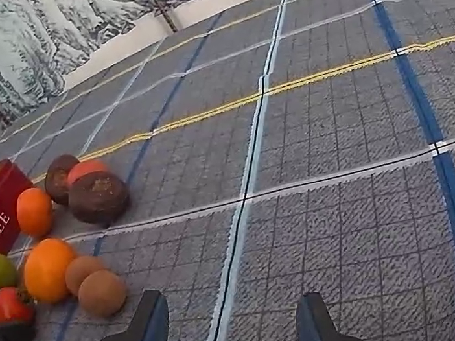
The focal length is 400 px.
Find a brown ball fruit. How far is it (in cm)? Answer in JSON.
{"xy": [103, 292], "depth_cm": 19.0}
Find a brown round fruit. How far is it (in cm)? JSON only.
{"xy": [81, 266], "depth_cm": 20.9}
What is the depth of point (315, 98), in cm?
25.3
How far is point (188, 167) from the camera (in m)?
0.266
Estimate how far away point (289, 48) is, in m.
0.331
